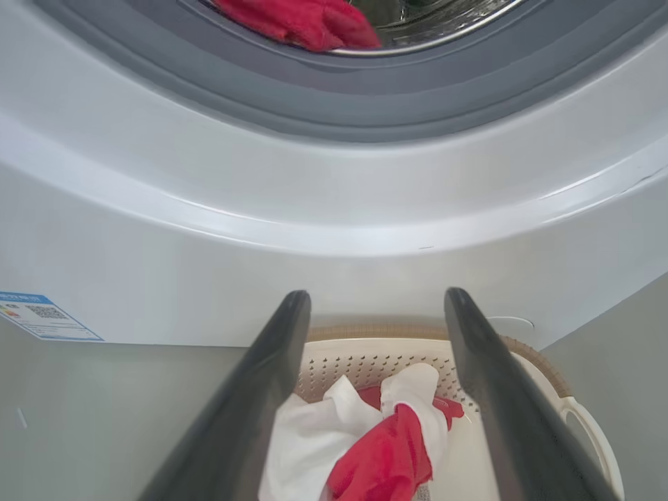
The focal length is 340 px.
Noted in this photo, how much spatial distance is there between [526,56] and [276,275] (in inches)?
8.72

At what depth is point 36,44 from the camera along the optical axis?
168 mm

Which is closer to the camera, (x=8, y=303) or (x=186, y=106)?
(x=186, y=106)

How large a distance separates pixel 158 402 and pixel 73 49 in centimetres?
35.7

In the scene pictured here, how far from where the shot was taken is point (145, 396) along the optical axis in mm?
401

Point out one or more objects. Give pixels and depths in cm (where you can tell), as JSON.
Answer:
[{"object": "garment", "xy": [377, 438]}, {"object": "blue label", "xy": [36, 314], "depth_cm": 36.1}]

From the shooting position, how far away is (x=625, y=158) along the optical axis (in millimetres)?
182

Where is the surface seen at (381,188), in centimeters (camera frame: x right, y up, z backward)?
(3.2, 4.1, -22.7)

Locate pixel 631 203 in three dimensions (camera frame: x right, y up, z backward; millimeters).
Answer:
(194, 32, -198)

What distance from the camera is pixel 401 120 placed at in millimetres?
187

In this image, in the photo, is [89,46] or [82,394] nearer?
[89,46]

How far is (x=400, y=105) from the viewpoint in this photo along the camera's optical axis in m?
0.18

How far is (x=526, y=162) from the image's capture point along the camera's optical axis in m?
0.20

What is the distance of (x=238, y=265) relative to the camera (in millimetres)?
272

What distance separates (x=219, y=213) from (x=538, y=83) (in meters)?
0.21

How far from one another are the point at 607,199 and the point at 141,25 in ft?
0.91

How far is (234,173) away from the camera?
224 mm

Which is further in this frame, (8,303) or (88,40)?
(8,303)
